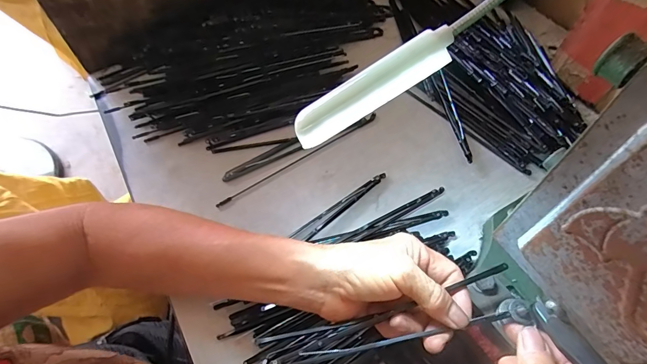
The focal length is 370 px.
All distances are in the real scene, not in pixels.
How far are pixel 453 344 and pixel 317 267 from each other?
0.139 metres

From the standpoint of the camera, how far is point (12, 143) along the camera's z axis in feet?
4.248

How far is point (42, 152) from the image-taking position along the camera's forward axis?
1340 mm

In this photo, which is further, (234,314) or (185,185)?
(185,185)

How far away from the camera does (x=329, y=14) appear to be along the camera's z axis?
0.499m

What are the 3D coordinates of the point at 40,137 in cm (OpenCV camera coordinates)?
(-99.0, -15.7, 130.3)

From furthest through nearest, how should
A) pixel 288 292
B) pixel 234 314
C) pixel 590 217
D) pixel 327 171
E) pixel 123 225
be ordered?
pixel 327 171 → pixel 234 314 → pixel 123 225 → pixel 288 292 → pixel 590 217

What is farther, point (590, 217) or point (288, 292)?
point (288, 292)

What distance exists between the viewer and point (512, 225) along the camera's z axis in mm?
183

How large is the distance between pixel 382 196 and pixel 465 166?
9.6 cm

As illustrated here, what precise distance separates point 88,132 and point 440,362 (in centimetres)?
144.4

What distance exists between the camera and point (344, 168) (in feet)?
1.311

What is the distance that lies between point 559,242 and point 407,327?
13.0 cm

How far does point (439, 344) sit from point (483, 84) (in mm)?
315

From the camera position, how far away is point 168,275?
0.282 metres

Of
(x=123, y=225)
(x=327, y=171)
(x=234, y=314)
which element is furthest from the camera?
(x=327, y=171)

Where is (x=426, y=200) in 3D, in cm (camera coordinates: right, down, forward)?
(10.2, 1.8, 37.1)

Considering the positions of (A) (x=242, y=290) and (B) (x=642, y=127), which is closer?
(B) (x=642, y=127)

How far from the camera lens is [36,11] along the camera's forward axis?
3.426 feet

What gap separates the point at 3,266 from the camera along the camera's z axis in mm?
229

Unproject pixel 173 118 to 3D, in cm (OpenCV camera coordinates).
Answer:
(-17.1, -7.2, 42.4)

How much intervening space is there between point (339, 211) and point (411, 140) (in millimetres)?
123

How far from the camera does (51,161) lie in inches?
53.42
